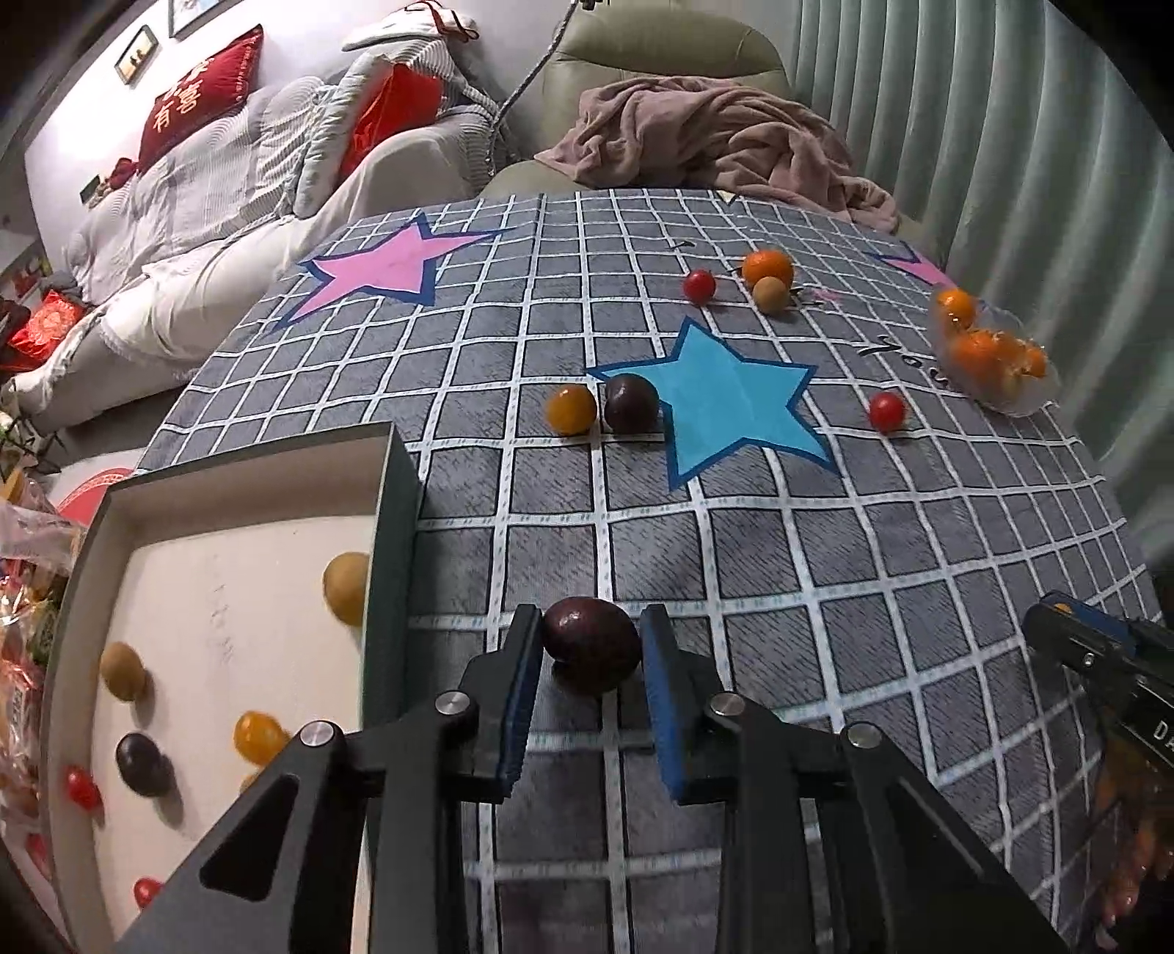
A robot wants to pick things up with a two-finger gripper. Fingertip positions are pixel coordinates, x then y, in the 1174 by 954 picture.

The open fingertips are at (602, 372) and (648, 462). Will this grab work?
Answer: Yes

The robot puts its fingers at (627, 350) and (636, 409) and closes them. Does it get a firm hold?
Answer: No

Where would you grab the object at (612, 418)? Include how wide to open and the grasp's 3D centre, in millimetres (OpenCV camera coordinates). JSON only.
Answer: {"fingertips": [[597, 384], [608, 447]], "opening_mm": 43, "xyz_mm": [5, -41, 207]}

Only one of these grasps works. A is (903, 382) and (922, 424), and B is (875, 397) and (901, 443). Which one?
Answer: B

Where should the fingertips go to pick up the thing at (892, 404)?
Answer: [[870, 390], [896, 451]]

